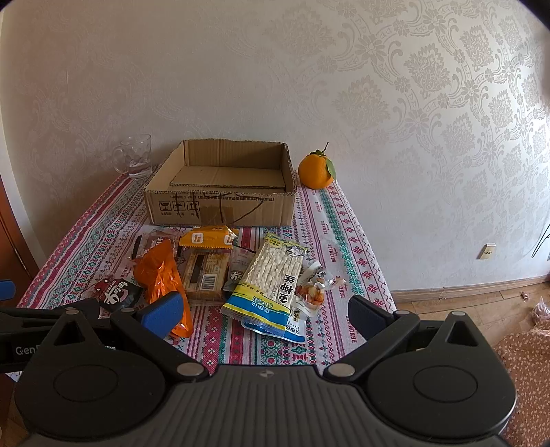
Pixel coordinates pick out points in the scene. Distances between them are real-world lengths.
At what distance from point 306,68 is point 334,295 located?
1.596ft

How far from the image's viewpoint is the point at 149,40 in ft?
1.352

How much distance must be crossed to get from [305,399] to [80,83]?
777 millimetres

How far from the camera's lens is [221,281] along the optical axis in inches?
12.10

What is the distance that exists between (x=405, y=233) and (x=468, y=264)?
1.618ft

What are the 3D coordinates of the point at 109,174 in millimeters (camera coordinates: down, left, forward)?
(-179, 455, 617)

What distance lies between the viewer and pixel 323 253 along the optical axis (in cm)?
39.3

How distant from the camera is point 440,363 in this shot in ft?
0.165

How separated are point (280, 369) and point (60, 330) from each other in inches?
2.91

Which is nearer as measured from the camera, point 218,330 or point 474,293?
point 218,330

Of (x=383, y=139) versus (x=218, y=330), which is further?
(x=383, y=139)

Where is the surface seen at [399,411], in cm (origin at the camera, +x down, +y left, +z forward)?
(3.7, -2.8, 3.9)

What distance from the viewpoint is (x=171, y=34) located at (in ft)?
1.349

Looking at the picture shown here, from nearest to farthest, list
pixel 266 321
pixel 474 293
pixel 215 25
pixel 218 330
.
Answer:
pixel 266 321 → pixel 218 330 → pixel 215 25 → pixel 474 293

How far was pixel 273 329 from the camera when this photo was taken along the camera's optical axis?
25.3 centimetres

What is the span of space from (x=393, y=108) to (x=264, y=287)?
1.837 feet

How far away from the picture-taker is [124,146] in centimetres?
49.5

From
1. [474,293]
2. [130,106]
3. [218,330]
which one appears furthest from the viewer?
[474,293]

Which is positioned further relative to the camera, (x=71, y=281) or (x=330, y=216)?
(x=330, y=216)

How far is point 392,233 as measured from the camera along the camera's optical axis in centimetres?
77.8

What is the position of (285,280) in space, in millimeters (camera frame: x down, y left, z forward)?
(54, -22, 311)

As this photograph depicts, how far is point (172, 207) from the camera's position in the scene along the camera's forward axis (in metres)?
0.391

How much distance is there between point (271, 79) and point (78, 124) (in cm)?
53.8
